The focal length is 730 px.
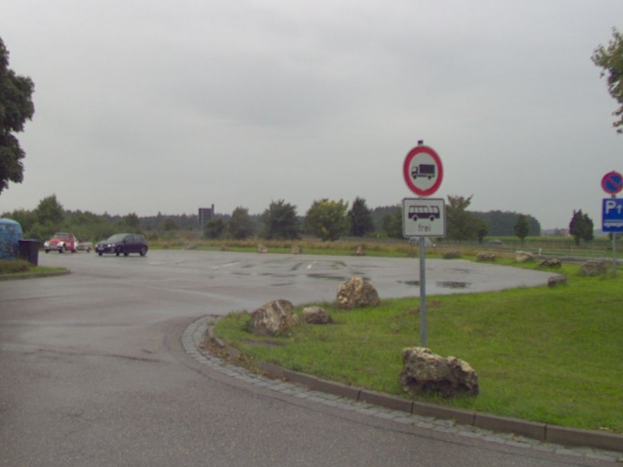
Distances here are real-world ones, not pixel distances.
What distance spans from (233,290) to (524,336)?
25.4 feet

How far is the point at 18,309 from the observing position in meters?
12.6

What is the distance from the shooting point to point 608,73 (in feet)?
41.1

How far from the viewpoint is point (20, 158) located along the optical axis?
64.4ft

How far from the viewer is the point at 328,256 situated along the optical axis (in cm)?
5753

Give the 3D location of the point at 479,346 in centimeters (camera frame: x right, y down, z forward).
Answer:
(211, 141, 998)

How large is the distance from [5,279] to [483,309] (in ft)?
41.8

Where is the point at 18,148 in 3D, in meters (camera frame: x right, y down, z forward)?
(-8.98, -2.55, 21.15)

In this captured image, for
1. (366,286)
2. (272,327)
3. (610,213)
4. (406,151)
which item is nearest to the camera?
(406,151)

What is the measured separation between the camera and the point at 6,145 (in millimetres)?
19269

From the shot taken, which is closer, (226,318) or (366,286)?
(226,318)

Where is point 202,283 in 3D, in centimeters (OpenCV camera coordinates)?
(-301, 133, 1959)

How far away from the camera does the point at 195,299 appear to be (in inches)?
584

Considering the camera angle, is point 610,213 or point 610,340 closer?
point 610,340

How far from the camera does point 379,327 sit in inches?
440

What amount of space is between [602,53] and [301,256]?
4634cm

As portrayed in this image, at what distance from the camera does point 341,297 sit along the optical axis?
13.1m

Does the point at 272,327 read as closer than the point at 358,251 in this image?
Yes

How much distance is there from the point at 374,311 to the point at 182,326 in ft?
11.3

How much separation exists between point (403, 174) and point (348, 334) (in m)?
2.76

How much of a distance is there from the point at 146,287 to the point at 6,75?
7147 mm

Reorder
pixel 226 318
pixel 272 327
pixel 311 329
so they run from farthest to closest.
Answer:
1. pixel 226 318
2. pixel 311 329
3. pixel 272 327

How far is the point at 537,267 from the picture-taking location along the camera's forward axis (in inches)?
1270
